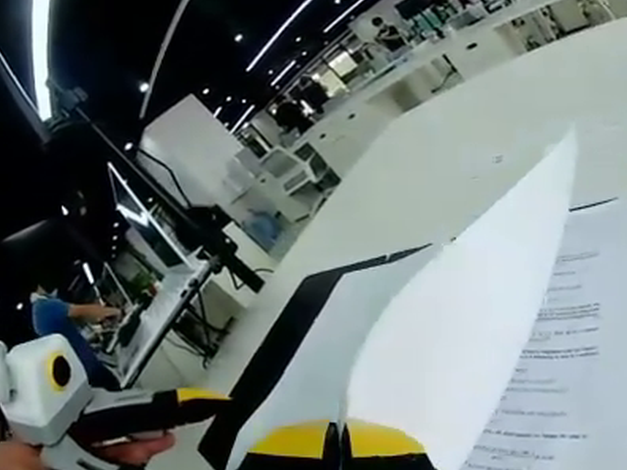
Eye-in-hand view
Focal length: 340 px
The vector from the spot at pixel [281, 331] to the printed sheet @ [586, 350] has a length of 0.39m.
Looking at the printed sheet @ [586, 350] and the spot at pixel [330, 22], the one further back is the spot at pixel [330, 22].
From the lens, the spot at pixel [284, 203] is about 3.77m away.
Given the spot at pixel [91, 51] and the spot at pixel [281, 331], the farther one from the lens is the spot at pixel [91, 51].
